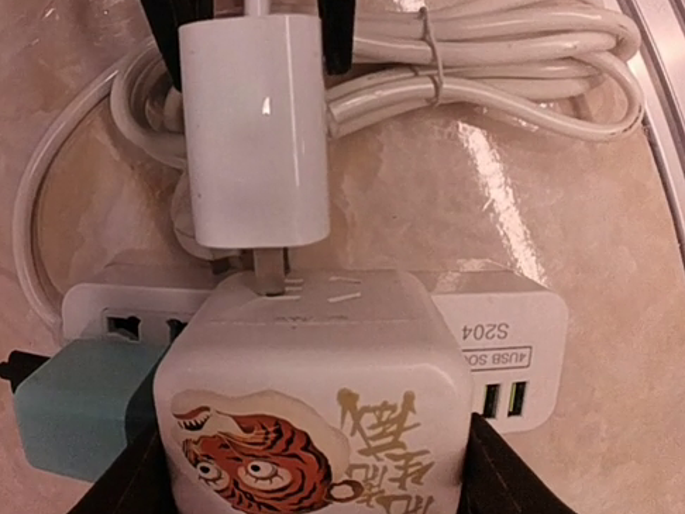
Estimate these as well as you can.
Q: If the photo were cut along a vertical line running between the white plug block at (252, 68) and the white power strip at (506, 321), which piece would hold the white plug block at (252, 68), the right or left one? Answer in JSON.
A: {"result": "left"}
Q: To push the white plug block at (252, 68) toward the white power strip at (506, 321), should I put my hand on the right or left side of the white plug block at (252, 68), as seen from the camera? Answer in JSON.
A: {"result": "left"}
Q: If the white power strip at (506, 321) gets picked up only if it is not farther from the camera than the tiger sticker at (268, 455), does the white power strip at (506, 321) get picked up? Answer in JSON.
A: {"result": "no"}
